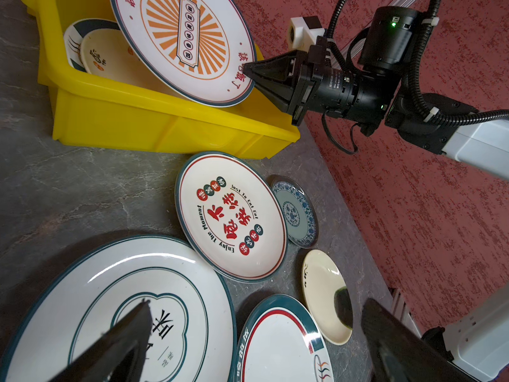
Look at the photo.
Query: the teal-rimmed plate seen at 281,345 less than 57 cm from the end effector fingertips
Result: Yep
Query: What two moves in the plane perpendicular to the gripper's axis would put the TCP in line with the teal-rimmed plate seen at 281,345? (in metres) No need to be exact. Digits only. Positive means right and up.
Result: 0.04, -0.22
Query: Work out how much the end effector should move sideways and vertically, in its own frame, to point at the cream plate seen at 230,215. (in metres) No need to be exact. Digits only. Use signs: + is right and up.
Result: -0.04, -0.09
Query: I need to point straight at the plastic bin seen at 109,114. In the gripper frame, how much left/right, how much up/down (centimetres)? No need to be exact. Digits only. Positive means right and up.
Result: -14, 6
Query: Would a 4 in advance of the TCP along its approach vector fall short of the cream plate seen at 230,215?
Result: Yep
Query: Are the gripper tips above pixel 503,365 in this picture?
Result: Yep
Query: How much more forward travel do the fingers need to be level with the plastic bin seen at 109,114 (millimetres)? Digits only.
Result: 152
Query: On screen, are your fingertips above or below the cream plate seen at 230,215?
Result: Below
